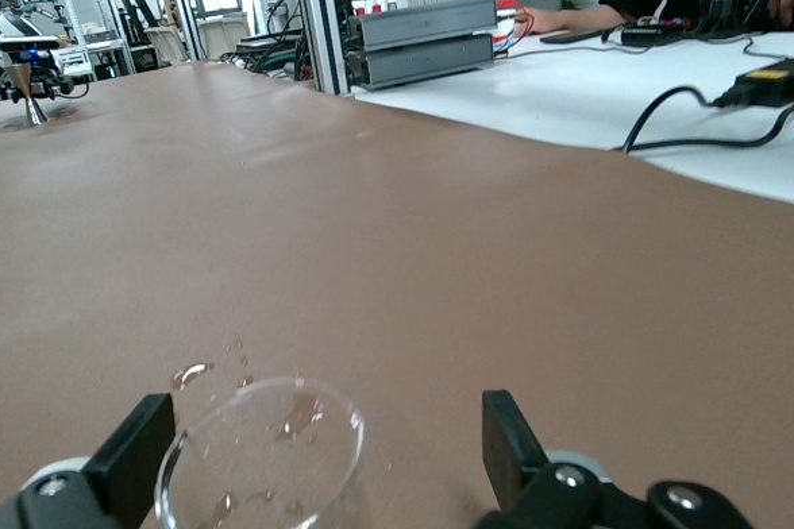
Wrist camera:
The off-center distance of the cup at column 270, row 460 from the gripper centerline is 25mm to the left.
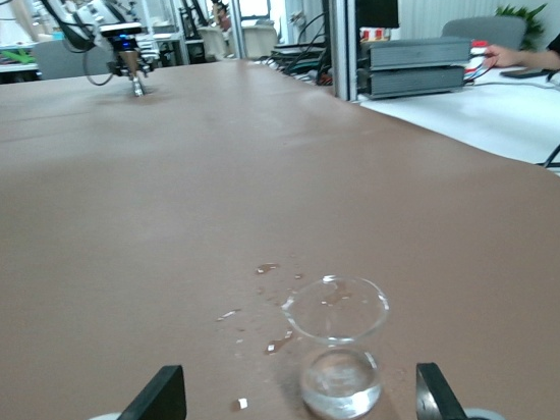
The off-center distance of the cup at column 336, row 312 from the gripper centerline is 18mm to the right.
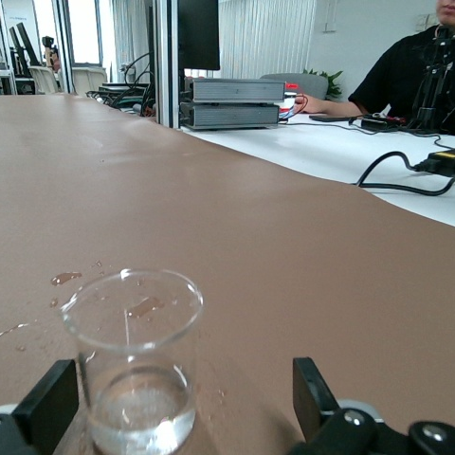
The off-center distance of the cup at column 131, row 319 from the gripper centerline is 36mm to the left.
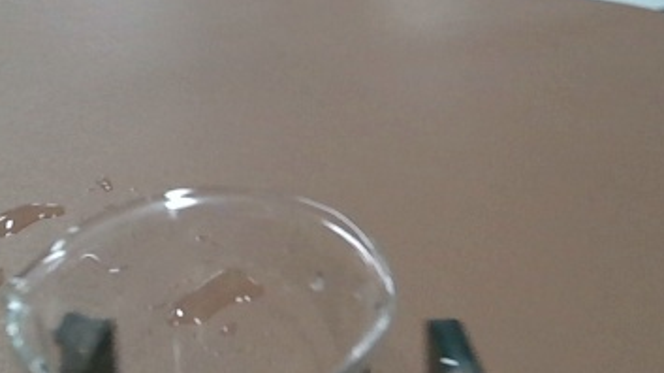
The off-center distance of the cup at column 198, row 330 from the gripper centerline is 17mm to the left.
